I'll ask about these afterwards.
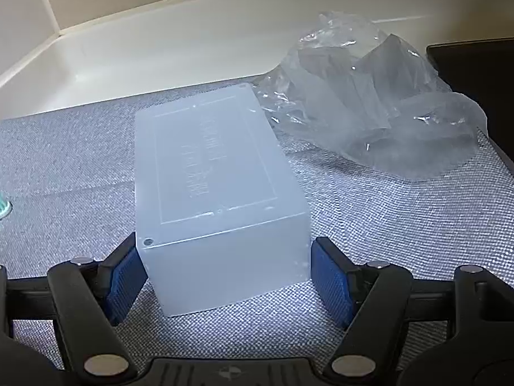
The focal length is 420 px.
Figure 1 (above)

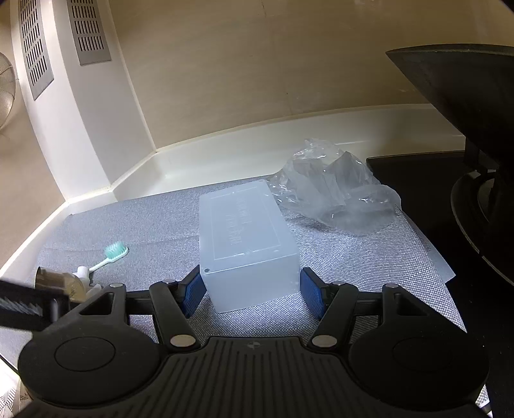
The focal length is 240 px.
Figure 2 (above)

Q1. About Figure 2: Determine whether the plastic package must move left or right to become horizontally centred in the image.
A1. Left

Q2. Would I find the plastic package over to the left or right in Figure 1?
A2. Right

